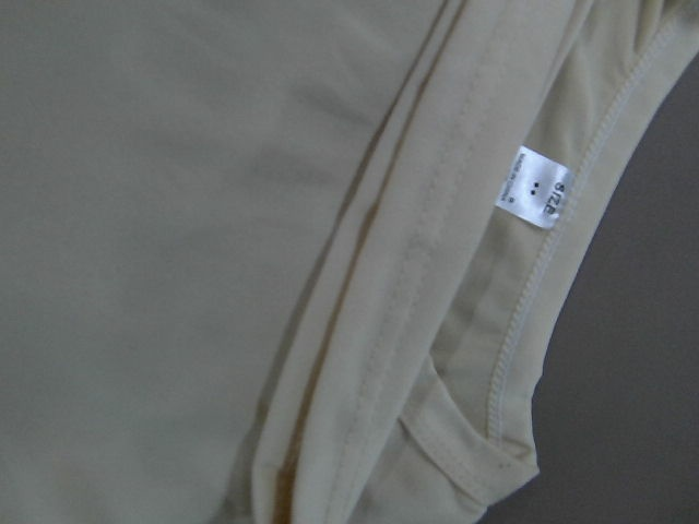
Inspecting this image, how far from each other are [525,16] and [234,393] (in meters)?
0.131

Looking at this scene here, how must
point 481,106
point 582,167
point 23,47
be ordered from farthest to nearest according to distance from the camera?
point 582,167 → point 481,106 → point 23,47

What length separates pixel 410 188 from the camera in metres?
0.138

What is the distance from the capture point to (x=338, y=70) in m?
0.132

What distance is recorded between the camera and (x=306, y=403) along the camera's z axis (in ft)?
0.466

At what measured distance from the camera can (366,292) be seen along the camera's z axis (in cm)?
13.8

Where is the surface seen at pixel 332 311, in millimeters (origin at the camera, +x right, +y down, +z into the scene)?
(-5, 14, 140)

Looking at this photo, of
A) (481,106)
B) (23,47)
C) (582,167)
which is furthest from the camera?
(582,167)

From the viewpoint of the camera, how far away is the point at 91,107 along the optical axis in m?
0.119

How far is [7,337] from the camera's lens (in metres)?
0.122

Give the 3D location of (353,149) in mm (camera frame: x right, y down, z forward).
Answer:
(1, -30, 137)

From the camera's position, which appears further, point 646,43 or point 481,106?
point 646,43

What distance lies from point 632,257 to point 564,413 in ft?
0.195

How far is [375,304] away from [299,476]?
2.09 inches

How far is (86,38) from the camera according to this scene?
0.117 m

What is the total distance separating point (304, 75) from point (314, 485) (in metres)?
0.113

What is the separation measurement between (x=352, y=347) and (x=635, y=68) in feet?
0.423

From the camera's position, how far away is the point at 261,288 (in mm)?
137

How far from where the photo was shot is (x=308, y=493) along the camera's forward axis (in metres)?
0.144

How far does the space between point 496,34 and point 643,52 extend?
0.208 ft

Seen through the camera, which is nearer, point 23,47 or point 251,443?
point 23,47

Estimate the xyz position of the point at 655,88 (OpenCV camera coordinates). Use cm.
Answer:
(10.1, -5.7, 16.7)

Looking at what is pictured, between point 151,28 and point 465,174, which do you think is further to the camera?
point 465,174
